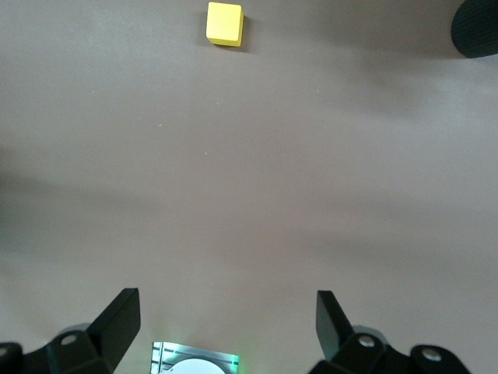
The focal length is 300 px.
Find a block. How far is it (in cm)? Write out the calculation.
Position in the image: (226, 17)
Edge pixels: (207, 22), (242, 26)
Size in the image = sqrt((242 - 207)^2 + (26 - 22)^2) = 35 px
Actual size ≈ 5.3 cm
Depth = focal length * actual size / size in the image = 300 * 5.3 / 35 = 45.4 cm
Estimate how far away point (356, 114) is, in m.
0.525
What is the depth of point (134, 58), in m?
0.519
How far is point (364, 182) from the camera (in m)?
0.556
